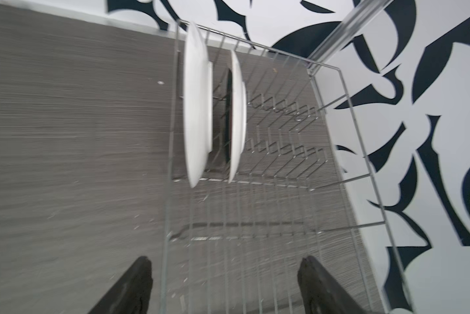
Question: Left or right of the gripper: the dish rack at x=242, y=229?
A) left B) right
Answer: B) right

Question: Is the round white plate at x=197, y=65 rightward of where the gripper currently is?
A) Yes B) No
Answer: B) No

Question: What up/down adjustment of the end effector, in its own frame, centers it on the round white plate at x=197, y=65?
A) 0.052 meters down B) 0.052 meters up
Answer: B) 0.052 meters up

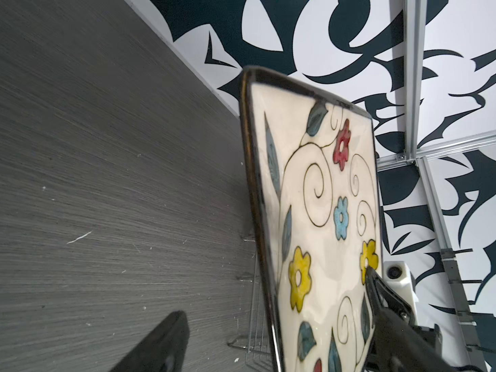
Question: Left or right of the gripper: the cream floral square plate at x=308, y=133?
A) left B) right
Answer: B) right

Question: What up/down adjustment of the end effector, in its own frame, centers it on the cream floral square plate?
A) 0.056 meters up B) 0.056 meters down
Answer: A) 0.056 meters up

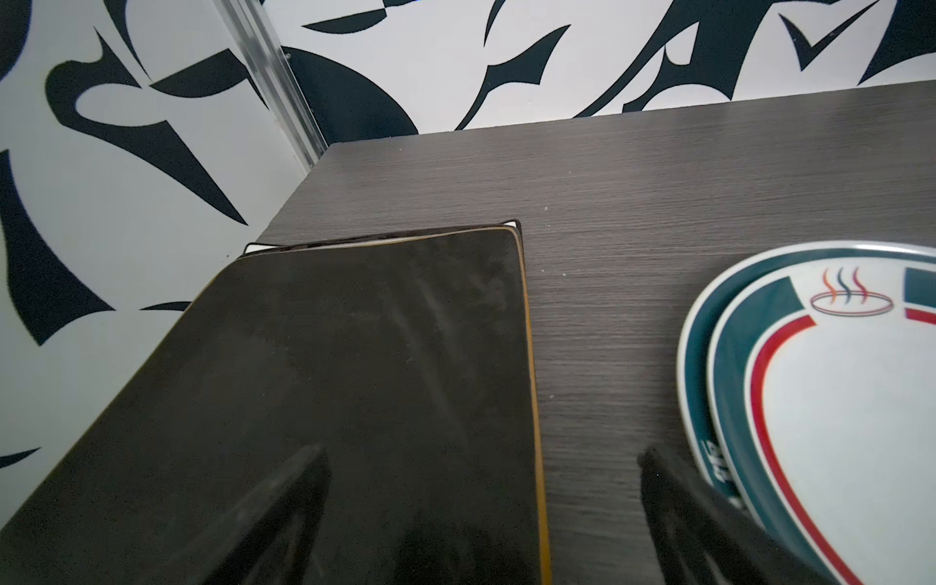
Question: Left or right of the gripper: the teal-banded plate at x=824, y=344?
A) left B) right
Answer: B) right

